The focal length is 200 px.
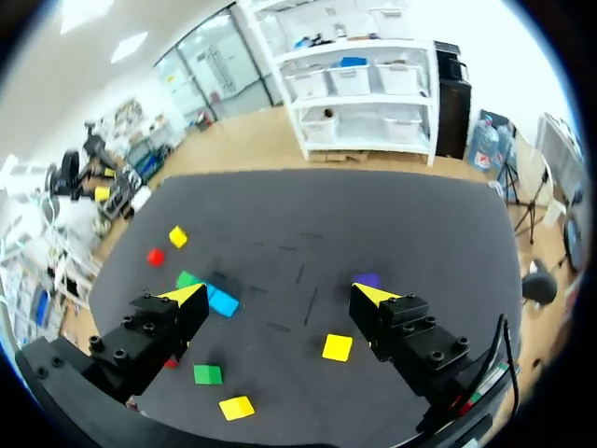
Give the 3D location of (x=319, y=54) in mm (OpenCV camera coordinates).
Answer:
(283, -1395, 1239)

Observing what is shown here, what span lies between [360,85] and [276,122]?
177.9cm

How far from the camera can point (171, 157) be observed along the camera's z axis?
349.7cm

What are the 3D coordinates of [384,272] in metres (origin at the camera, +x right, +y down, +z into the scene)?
(0.141, 0.078, 0.251)

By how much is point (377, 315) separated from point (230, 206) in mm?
429

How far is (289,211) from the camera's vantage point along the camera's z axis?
38.7 centimetres

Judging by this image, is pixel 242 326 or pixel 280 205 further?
pixel 280 205

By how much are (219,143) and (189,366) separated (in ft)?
10.216

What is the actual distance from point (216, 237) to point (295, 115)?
1357 mm

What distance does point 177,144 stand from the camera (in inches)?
152.52

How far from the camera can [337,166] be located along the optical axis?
60.90 inches

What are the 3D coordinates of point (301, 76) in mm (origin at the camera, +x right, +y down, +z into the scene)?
(108, -990, 1117)

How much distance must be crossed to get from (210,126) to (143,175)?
181.3cm

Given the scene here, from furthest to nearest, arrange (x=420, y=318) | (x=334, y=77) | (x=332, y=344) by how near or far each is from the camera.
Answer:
(x=334, y=77), (x=332, y=344), (x=420, y=318)

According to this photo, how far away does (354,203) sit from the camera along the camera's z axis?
346 millimetres

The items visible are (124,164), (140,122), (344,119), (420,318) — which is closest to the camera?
(420,318)

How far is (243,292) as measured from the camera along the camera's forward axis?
0.994 feet

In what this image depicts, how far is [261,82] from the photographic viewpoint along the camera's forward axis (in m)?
2.832

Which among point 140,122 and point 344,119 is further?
point 140,122

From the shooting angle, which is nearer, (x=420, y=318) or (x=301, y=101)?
(x=420, y=318)

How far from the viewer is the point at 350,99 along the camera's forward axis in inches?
44.58

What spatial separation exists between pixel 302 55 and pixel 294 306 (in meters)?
1.433

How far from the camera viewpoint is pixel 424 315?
63mm
